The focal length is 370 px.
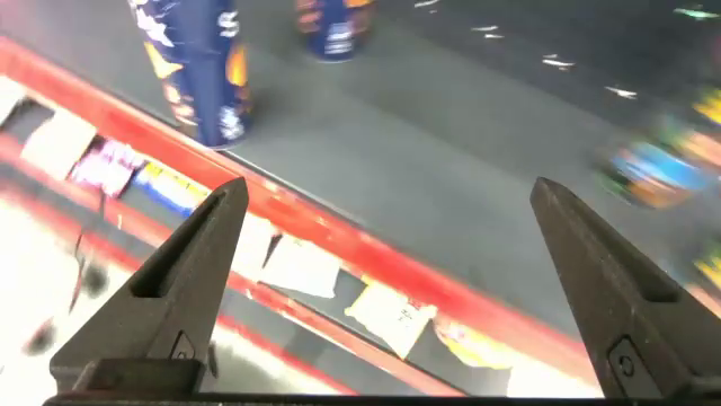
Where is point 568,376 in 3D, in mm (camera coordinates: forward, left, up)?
(332, -185, -152)

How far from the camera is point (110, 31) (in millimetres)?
419

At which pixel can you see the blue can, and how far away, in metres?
(198,68), 0.267 metres

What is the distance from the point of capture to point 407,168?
15.18 inches

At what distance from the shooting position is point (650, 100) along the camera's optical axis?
0.43 metres

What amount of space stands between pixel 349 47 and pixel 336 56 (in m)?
0.02

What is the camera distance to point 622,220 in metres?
0.40

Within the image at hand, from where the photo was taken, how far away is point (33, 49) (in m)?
0.38

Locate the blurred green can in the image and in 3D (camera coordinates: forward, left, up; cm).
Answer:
(660,169), at (36.3, -29.3, 3.5)

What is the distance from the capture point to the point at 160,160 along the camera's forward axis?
37.2cm

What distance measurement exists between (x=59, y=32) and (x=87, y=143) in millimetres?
450

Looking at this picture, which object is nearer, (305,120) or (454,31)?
(305,120)

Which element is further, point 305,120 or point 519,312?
point 305,120

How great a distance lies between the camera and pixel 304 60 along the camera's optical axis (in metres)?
0.45

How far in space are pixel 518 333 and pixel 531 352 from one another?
0.03 metres

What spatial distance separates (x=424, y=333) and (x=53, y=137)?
2.826 ft

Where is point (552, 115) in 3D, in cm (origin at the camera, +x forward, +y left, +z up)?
(46.4, -24.0, 11.2)

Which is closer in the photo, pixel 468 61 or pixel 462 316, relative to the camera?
pixel 462 316

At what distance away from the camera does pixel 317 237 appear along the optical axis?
348 mm
